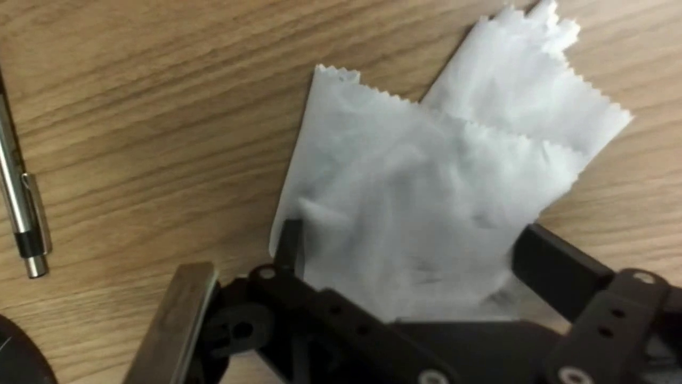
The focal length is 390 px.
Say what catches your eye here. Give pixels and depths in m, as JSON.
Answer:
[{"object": "silver pen", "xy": [21, 198], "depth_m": 0.171}, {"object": "white cloth", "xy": [425, 186], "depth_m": 0.151}]

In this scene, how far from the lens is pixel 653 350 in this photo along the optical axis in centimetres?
11.6

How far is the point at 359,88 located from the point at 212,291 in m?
0.088

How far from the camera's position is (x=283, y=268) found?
120mm

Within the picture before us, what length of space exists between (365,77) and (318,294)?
0.087 m

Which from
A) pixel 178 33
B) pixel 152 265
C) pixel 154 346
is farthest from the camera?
pixel 152 265

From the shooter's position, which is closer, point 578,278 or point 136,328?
point 578,278

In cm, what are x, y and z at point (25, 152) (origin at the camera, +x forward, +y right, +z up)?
(17.4, -14.1, 1.8)

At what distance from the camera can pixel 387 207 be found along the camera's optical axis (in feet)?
0.512

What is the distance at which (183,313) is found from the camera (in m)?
0.095

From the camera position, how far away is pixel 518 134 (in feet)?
0.470

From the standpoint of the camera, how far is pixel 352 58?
14.7 cm

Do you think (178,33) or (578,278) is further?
(178,33)

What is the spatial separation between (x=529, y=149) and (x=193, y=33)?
13.4 cm

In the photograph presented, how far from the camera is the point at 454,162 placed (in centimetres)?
14.7

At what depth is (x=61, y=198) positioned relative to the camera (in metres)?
0.179

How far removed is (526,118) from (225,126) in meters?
0.116

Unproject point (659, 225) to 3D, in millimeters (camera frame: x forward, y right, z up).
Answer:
(153, 124, -12)
